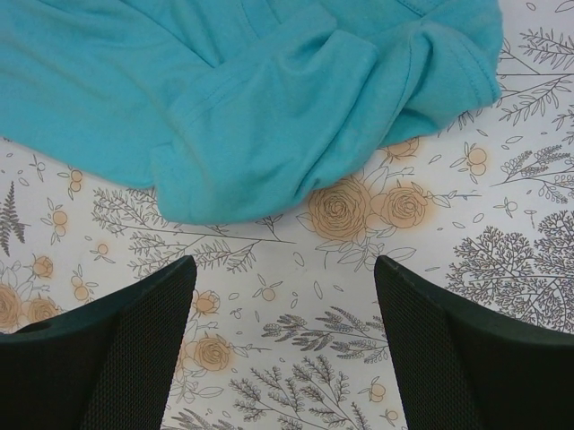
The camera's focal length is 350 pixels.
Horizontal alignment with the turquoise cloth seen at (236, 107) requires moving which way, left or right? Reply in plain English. In this image, the turquoise cloth seen at (236, 107) sits on the gripper's left.
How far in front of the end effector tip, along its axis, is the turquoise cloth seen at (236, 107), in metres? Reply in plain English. For the fingertips to be even with the turquoise cloth seen at (236, 107), the arm must advance 0.106 metres.
